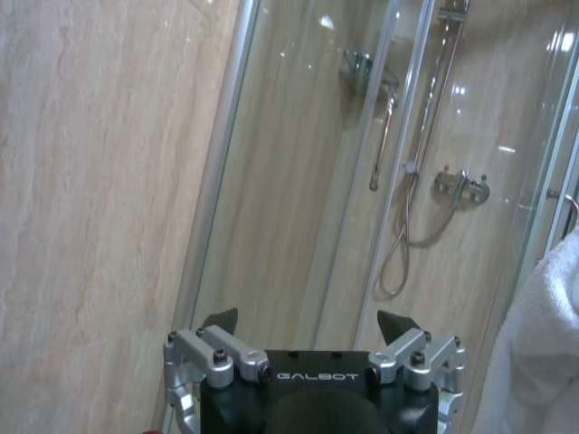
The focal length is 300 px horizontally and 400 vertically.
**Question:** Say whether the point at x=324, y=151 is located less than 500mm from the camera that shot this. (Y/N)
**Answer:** N

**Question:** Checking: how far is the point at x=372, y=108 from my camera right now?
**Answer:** 591mm

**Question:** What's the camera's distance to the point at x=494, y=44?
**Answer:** 1180mm

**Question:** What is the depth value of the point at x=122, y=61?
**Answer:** 540mm

